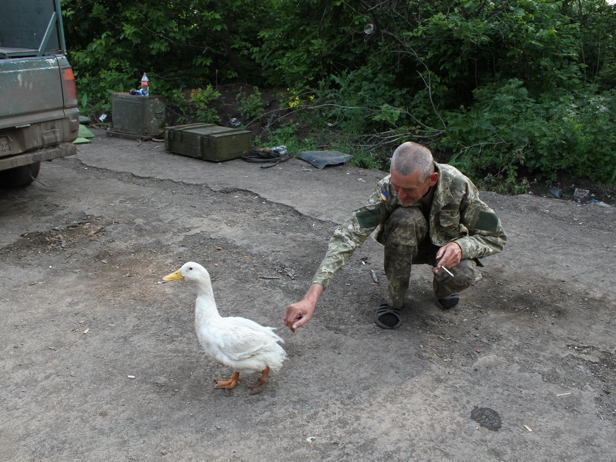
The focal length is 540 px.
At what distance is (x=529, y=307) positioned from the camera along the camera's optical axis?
3.71m

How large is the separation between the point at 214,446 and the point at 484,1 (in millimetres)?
7318

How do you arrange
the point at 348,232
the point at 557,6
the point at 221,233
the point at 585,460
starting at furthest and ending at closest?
the point at 557,6, the point at 221,233, the point at 348,232, the point at 585,460

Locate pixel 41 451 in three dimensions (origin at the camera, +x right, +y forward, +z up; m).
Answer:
(-1.19, 2.44, -0.99)

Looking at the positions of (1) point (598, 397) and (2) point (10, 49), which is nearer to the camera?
(1) point (598, 397)

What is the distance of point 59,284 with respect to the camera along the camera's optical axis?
401 cm

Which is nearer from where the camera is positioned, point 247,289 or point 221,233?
point 247,289

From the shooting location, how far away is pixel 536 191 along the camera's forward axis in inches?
253

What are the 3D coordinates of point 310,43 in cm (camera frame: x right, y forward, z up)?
(4, 977, 335)

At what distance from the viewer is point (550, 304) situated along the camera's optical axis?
3.76 metres

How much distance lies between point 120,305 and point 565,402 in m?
2.79

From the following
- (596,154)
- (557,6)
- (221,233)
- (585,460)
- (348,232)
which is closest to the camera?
(585,460)

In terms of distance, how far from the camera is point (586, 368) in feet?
10.0

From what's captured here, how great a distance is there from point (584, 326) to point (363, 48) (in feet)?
22.2

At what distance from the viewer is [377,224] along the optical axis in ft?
10.7

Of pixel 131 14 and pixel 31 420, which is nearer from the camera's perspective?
pixel 31 420

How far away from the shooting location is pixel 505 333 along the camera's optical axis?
3391 millimetres

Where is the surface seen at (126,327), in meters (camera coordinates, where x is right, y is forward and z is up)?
(-1.15, 3.45, -0.61)

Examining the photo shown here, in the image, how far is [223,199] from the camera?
19.3ft

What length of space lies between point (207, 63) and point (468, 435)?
958cm

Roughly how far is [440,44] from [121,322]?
6.55m

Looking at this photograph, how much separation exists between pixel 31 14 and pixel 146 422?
201 inches

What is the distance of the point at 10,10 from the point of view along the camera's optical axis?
6.01 metres
